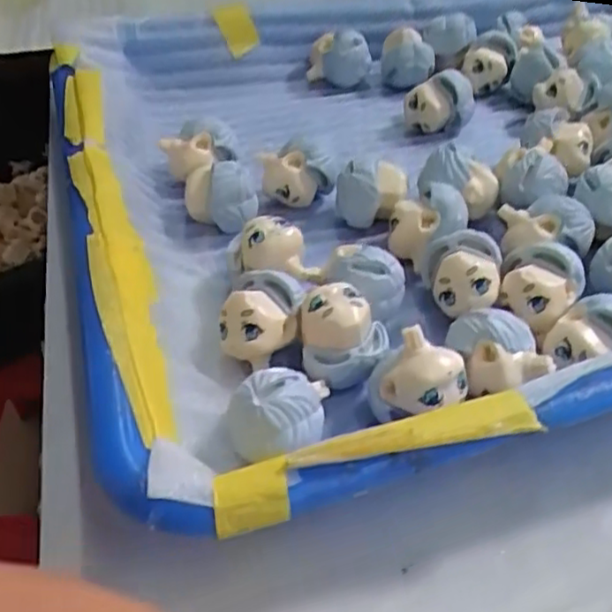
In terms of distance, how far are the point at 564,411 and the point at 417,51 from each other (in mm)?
203

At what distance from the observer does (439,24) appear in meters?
0.303

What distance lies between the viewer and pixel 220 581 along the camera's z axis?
14.1 cm

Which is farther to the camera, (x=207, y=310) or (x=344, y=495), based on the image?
(x=207, y=310)

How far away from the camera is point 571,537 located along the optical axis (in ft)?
0.528

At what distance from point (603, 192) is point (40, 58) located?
0.276m

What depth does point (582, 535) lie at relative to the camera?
162mm

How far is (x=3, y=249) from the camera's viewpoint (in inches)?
19.27

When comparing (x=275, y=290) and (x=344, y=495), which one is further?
(x=275, y=290)

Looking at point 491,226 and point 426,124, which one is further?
point 426,124

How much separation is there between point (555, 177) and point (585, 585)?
13.3cm

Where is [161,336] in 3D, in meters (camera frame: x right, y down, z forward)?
(-0.040, 0.008, 0.187)

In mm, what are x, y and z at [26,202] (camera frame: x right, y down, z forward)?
(-216, -80, 523)

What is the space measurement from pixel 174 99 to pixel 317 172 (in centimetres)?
11.5

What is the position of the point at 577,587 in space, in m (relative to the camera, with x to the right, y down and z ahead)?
(0.062, 0.065, 0.152)

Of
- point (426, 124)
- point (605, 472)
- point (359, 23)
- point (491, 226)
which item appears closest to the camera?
point (605, 472)

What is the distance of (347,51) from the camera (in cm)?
30.0

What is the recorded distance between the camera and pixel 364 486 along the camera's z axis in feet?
0.476

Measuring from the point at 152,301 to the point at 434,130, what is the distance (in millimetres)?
150

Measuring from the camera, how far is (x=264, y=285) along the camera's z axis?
192mm

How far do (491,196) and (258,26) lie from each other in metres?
0.144

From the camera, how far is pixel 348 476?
0.469 ft

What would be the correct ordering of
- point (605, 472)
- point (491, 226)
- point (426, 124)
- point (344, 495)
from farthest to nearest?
point (426, 124), point (491, 226), point (605, 472), point (344, 495)
